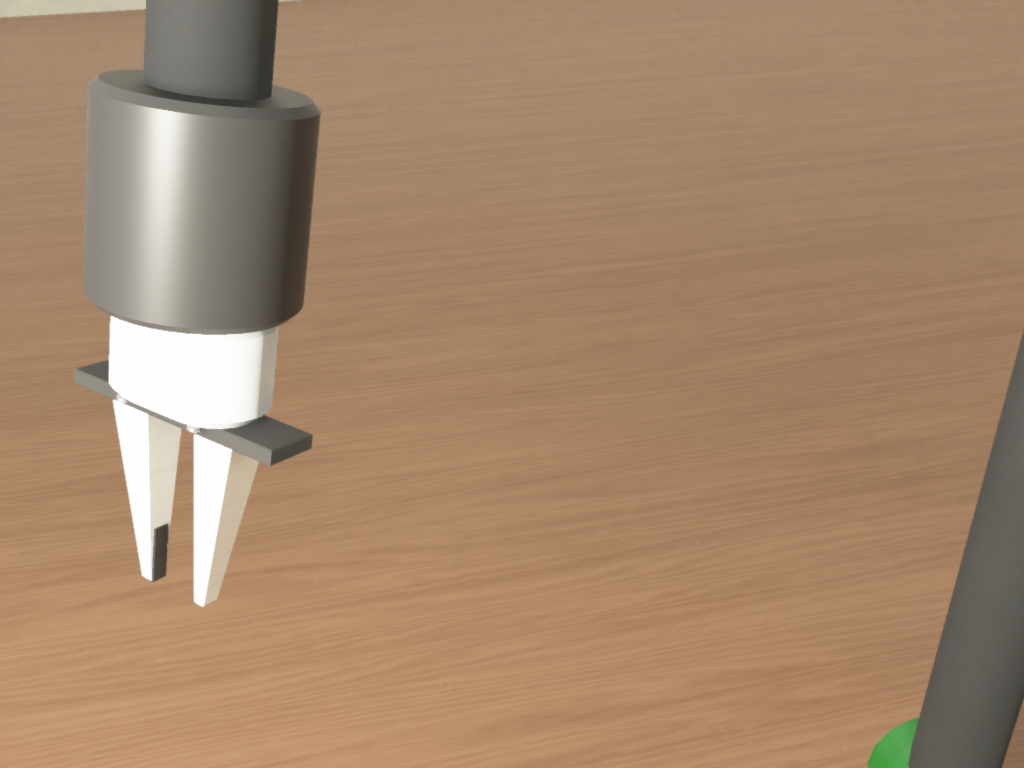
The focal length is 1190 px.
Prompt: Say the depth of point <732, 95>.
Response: about 225.5cm

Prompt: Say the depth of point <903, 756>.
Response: about 58.4cm

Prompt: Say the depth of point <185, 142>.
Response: about 35.8cm

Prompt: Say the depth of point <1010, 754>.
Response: about 74.6cm

